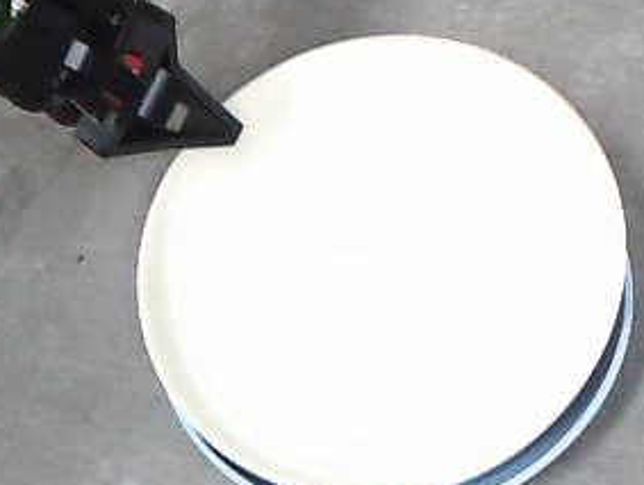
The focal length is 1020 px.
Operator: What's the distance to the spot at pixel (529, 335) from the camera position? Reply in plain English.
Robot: From the viewpoint of this photo, the spot at pixel (529, 335) is 40.6 centimeters away.
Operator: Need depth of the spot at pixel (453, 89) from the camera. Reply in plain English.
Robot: The depth of the spot at pixel (453, 89) is 45.6 centimeters.
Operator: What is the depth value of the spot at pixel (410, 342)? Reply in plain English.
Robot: Relative to the camera, the spot at pixel (410, 342) sits at a depth of 41.9 centimeters.
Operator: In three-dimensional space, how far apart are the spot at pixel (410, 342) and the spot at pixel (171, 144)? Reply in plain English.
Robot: The direct distance between the spot at pixel (410, 342) and the spot at pixel (171, 144) works out to 13.2 centimeters.
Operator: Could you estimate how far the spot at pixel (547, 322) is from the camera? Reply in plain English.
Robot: The spot at pixel (547, 322) is at a depth of 40.6 centimeters.
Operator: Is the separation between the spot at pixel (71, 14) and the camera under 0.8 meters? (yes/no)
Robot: yes
